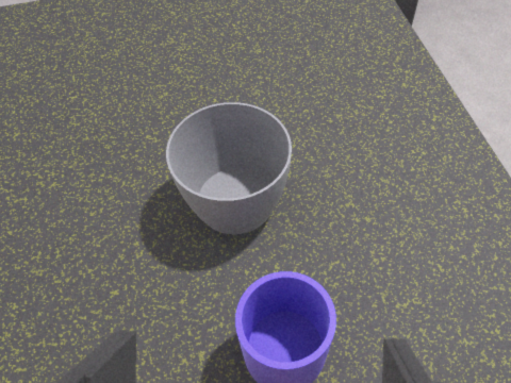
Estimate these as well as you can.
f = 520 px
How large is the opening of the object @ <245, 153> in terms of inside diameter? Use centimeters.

8.7

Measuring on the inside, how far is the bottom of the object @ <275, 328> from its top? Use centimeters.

5.6

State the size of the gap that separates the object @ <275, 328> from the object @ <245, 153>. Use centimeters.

5.6

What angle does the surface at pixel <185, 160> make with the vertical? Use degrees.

10

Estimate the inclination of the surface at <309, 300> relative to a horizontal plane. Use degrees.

89

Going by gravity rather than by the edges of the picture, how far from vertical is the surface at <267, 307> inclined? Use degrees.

2

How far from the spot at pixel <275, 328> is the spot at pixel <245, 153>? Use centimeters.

15.0

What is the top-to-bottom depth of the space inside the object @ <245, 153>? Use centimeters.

6.7

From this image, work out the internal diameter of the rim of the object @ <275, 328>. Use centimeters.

5.3

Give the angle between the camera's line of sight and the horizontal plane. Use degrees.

56

